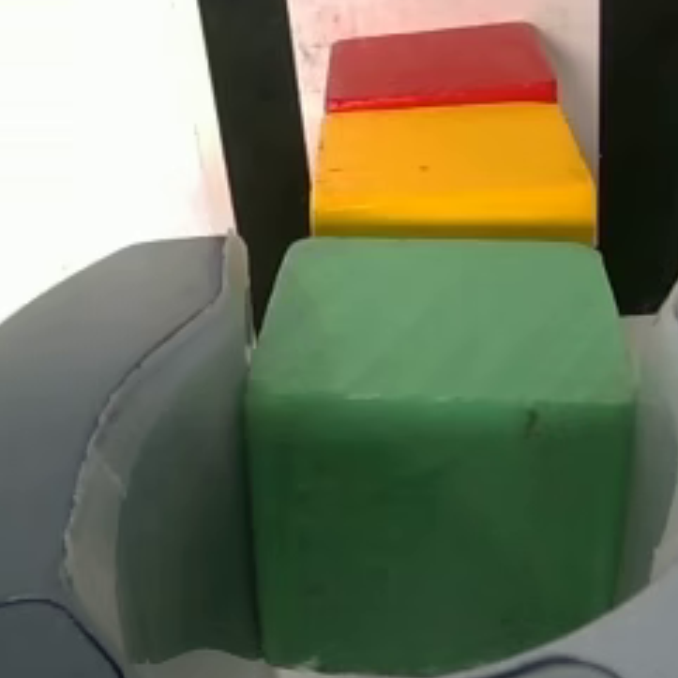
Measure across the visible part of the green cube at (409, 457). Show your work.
Actual span ≈ 3.7 cm
Opposite edges: (248, 457), (628, 457)
Span in pixels = 628 - 248 = 380 px
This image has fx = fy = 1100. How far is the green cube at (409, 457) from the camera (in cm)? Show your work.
Distance from the camera = focal length * actual span / span in pixels = 1100 * 3.7 / 380 = 10.7 cm
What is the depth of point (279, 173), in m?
0.24
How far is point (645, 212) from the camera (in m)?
0.24
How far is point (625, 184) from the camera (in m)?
0.23
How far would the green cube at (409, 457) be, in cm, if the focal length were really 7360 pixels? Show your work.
Distance from the camera = focal length * actual span / span in pixels = 7360 * 3.7 / 380 = 71.7 cm
